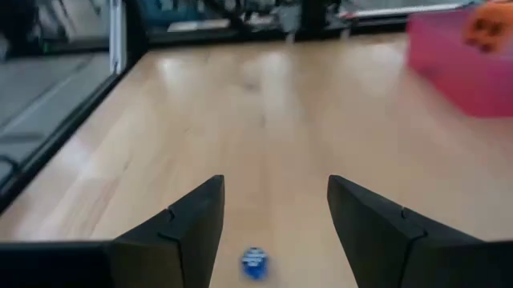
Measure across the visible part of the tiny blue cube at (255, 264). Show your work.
Real size ≈ 1.5 cm
Edges: (242, 264), (266, 264)
Size in the image = 266 - 242 = 24 px
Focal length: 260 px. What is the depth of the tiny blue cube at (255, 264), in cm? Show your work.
Distance from the camera = focal length × real size / size in the image = 260 × 1.5 / 24 = 16.2 cm
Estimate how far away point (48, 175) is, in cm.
25.7
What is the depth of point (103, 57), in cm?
51.9
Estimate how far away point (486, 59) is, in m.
0.260
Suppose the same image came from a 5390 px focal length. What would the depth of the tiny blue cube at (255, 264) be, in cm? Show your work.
Distance from the camera = focal length × real size / size in the image = 5390 × 1.5 / 24 = 336.9 cm
